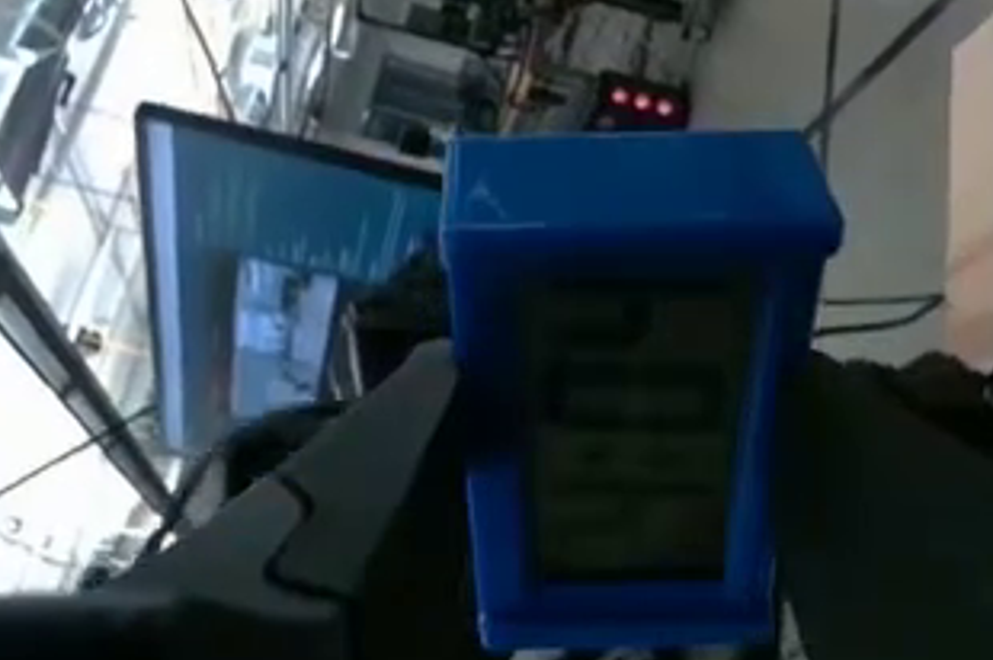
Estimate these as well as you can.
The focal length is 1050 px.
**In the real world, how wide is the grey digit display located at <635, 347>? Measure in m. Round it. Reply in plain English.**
The breadth of the grey digit display located at <635, 347> is about 0.02 meters.

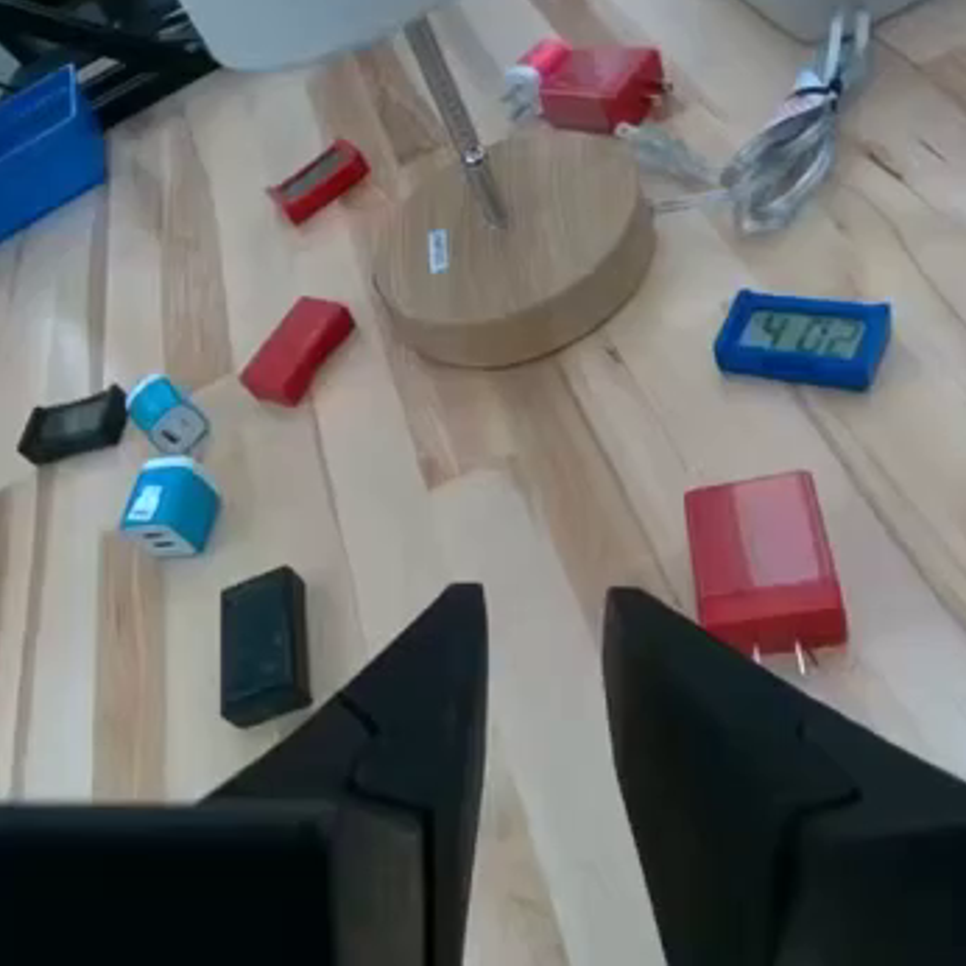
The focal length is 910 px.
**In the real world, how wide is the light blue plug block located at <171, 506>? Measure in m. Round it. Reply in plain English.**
The breadth of the light blue plug block located at <171, 506> is about 0.04 meters.

